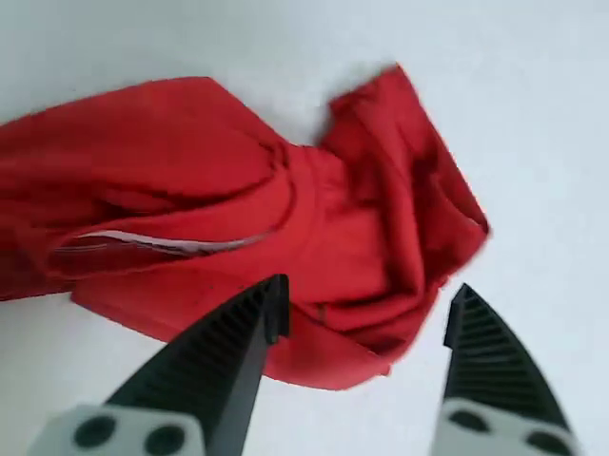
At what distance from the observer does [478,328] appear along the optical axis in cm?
10.5

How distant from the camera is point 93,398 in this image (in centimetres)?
23.6

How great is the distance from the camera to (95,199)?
0.196m

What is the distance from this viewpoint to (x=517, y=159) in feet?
0.812

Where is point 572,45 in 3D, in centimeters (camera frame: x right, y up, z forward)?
(14.6, 10.3, 24.1)

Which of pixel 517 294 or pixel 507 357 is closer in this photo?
pixel 507 357

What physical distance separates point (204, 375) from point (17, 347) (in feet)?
0.630

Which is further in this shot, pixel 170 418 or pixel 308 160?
pixel 308 160

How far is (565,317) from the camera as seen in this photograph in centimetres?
26.9

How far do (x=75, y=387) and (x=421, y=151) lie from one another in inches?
8.96

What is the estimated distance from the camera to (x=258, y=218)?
213 millimetres

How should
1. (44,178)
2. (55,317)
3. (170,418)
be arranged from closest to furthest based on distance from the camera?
(170,418)
(44,178)
(55,317)

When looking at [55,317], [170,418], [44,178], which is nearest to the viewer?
[170,418]

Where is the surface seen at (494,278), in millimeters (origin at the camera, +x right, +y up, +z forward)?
(108, -30, 258)

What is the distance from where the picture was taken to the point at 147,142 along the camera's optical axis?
0.643 ft

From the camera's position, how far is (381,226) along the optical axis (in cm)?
23.4

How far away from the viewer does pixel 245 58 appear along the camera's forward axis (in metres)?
0.217

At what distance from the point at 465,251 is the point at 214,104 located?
0.156 m

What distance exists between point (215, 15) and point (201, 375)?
0.183 m

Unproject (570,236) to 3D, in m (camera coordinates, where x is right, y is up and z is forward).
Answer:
(0.155, -0.005, 0.260)

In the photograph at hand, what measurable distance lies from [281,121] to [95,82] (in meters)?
0.091

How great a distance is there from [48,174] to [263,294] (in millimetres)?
125
